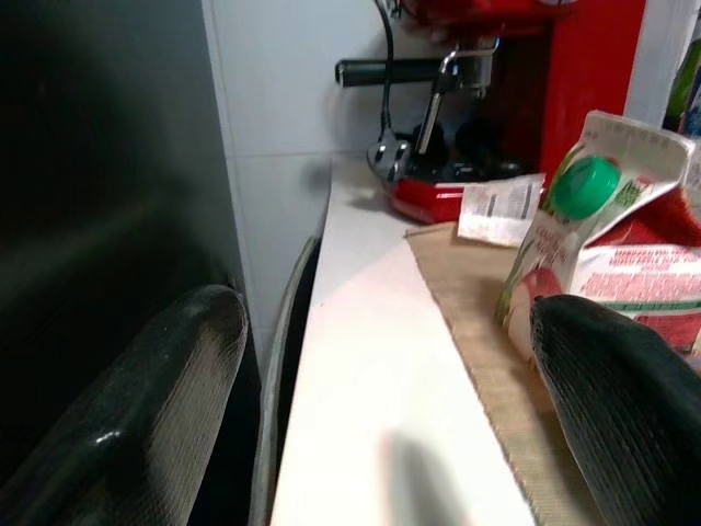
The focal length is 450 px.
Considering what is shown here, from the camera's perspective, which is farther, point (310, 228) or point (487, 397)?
point (310, 228)

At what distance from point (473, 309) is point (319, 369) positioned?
10.4 centimetres

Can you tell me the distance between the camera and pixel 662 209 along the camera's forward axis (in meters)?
0.17

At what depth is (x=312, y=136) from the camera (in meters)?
0.60

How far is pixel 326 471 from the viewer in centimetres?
17.0

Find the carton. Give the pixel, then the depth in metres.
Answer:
(613, 242), 0.176 metres

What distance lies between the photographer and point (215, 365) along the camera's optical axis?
8.2 cm

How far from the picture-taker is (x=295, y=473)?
0.17m

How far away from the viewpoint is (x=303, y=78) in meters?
0.57

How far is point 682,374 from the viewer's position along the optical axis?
0.06 m

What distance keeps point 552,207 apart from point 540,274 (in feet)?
0.10

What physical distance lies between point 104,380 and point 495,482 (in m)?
0.14

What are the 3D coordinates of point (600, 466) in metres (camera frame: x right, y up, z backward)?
(0.040, -0.034, -0.073)

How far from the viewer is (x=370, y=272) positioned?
34.5 centimetres

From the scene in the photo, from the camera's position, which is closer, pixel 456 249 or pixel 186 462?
pixel 186 462

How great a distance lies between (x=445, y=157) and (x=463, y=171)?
2.57 inches

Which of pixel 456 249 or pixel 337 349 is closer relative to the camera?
pixel 337 349

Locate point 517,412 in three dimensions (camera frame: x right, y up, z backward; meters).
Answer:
(0.069, -0.064, -0.190)
